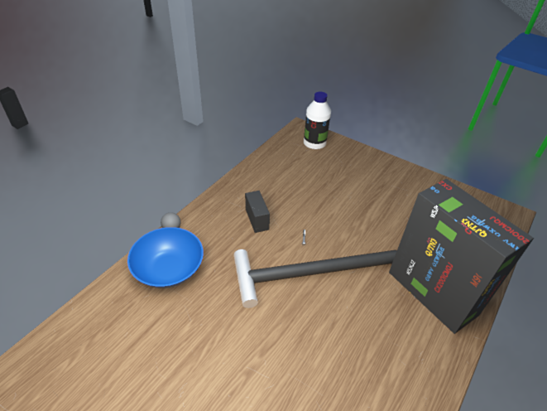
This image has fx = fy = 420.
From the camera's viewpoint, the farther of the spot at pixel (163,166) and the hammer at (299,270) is the spot at pixel (163,166).
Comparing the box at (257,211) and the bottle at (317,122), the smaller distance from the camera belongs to the box.
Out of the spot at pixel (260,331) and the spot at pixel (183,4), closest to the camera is the spot at pixel (260,331).
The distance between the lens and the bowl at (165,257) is 79.7 centimetres.
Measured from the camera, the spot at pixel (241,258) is 77.3 centimetres away.
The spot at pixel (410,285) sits 76.0 centimetres from the camera.
